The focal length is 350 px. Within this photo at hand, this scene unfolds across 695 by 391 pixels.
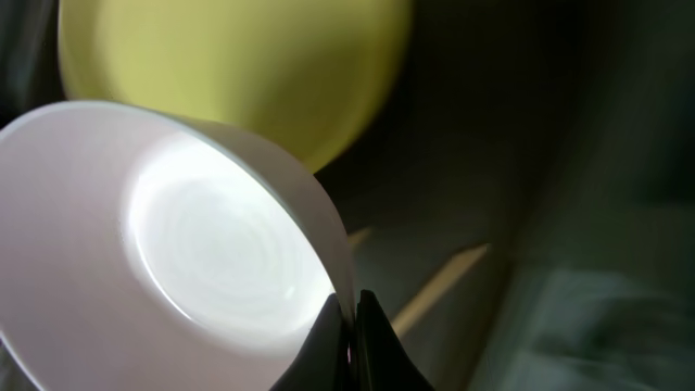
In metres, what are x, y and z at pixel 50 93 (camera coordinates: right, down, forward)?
(-0.183, -0.062, 0.217)

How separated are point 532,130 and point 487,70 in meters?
0.042

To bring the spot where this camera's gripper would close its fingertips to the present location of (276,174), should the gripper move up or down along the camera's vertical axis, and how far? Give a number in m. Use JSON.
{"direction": "up", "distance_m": 0.040}

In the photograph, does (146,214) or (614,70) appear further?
(614,70)

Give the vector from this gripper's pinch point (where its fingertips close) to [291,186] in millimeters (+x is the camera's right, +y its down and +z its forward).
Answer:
(-14, -37, 4)

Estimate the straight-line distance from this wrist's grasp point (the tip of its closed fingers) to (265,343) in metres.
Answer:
0.064

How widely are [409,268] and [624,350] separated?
130 mm

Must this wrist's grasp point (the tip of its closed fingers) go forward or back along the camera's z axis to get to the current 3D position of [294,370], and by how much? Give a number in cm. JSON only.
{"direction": "back", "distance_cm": 3.8}

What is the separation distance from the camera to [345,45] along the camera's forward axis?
0.200 metres

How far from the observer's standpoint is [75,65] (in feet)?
0.692

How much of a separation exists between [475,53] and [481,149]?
5.3cm

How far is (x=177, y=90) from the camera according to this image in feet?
0.688

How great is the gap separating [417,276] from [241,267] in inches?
4.41

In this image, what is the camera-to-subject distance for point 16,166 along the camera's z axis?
0.108 metres

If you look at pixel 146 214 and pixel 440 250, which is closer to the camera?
pixel 146 214

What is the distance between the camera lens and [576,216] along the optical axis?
19.5 cm

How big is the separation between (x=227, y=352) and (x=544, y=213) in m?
0.178

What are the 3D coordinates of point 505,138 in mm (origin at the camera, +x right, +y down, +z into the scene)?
(90, -31, 196)

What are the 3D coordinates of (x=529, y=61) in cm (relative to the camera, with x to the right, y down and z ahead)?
(10.1, -7.2, 19.1)

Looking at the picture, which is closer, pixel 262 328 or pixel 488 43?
pixel 262 328

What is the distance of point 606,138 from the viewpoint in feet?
0.624

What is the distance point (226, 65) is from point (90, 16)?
0.083m

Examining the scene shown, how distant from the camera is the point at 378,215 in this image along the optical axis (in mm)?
208

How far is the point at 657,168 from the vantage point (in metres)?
0.188

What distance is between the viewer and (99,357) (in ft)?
0.423
